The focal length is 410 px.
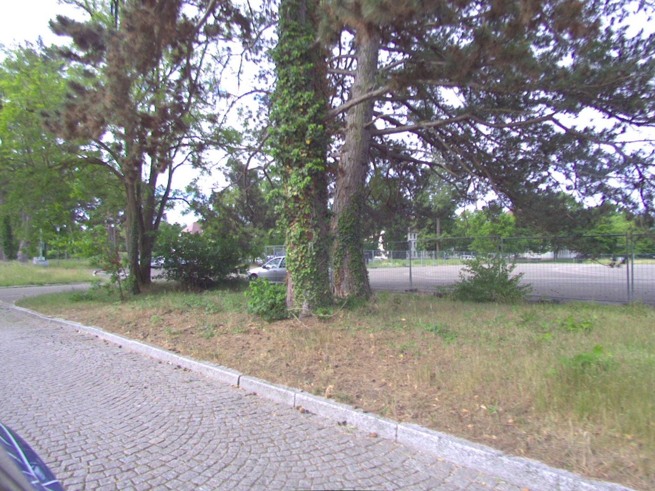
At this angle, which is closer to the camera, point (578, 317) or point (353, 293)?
point (578, 317)

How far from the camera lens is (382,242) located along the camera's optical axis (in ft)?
54.9

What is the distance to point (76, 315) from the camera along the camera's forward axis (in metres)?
10.1

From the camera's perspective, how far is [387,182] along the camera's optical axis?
1399 centimetres

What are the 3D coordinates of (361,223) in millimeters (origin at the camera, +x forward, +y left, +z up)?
(9726, -811, 507)

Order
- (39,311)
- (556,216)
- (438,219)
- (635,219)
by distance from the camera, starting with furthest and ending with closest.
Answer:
(438,219), (39,311), (556,216), (635,219)

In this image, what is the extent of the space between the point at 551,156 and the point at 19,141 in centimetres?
1348

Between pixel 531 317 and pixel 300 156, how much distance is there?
16.3 feet

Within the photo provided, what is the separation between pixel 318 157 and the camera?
748cm

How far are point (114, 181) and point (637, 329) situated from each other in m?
16.0

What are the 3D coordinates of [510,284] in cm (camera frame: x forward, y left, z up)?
(1130, -515, -105)

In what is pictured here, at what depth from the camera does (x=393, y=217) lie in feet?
51.5

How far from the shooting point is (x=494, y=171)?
11.3 m

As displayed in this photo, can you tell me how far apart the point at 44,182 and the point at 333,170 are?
998cm

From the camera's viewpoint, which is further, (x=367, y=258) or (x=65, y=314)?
(x=65, y=314)

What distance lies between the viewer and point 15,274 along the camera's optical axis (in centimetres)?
2442

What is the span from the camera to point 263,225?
609 inches

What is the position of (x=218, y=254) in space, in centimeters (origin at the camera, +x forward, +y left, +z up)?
(1400, 369, -30)

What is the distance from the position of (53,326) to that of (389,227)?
40.1ft

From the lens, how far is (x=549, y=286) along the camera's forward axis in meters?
19.8

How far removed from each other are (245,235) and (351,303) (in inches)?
310

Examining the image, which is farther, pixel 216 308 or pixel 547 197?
pixel 547 197

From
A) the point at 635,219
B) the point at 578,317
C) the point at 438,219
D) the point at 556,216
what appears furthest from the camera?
the point at 438,219
